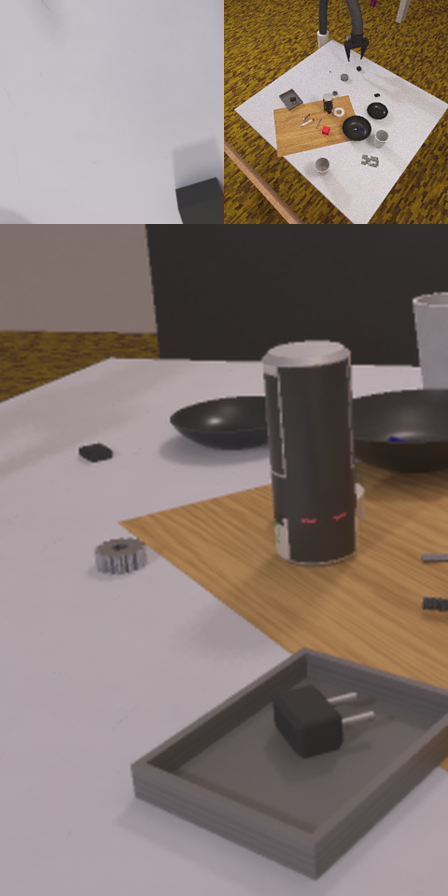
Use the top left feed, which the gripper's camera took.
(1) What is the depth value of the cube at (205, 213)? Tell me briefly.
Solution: Looks like 16.3cm.
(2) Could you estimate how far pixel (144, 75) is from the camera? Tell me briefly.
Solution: About 17.6cm.
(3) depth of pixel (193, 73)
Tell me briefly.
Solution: About 17.3cm from the camera.
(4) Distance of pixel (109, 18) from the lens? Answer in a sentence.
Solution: It's 17.2cm away.
